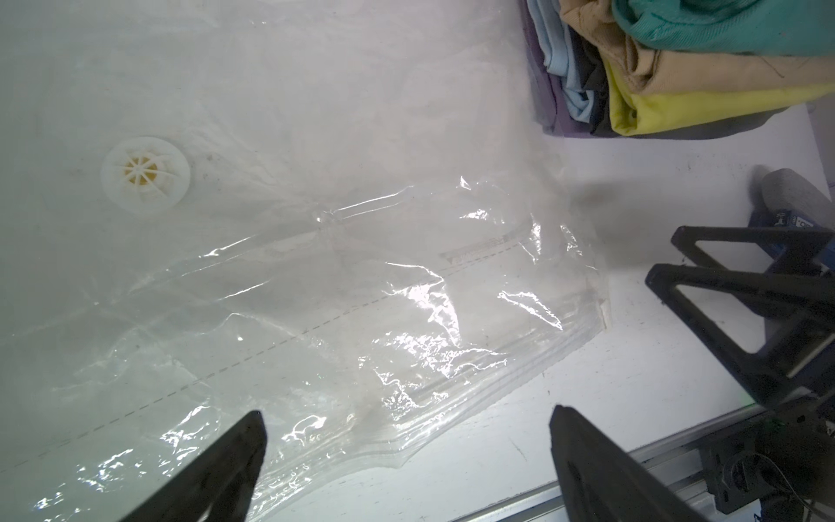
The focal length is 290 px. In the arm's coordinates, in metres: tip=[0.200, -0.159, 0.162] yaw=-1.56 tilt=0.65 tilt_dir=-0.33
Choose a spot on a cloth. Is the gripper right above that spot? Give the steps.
Cloth: pixel (703, 20)
Spot straight below the gripper: (367, 349)
Offset right in the image: about 0.187 m
Offset up in the image: about 0.194 m
Image right, in the arm's axes = (cos(yaw), sin(yaw)) = (cos(-1.56), sin(-1.56)) = (0.011, -1.000)
Image up, in the arm's axes = (-sin(yaw), cos(yaw)) = (1.000, 0.011)
Move = offset right * image right + offset up * image up = 0.187 * (0.011, -1.000) + 0.194 * (1.000, 0.011) = (0.196, -0.185) m
New position = tip + move = (0.200, -0.159) + (0.196, -0.185) = (0.396, -0.344) m
Length of the move = sqrt(0.196^2 + (-0.185)^2) = 0.270 m
Lined up (within 0.02 m)? 0.270 >= 0.02, so no
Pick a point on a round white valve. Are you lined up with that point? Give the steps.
Round white valve: pixel (146, 172)
Spot straight below the gripper: (367, 349)
Offset right in the image: about -0.167 m
Offset up in the image: about 0.127 m
Image right, in the arm's axes = (cos(yaw), sin(yaw)) = (cos(-1.56), sin(-1.56)) = (0.011, -1.000)
Image up, in the arm's axes = (-sin(yaw), cos(yaw)) = (1.000, 0.011)
Move = offset right * image right + offset up * image up = -0.167 * (0.011, -1.000) + 0.127 * (1.000, 0.011) = (0.125, 0.168) m
New position = tip + move = (0.200, -0.159) + (0.125, 0.168) = (0.325, 0.009) m
Length of the move = sqrt(0.125^2 + 0.168^2) = 0.209 m
Lined up (within 0.02 m)? 0.209 >= 0.02, so no
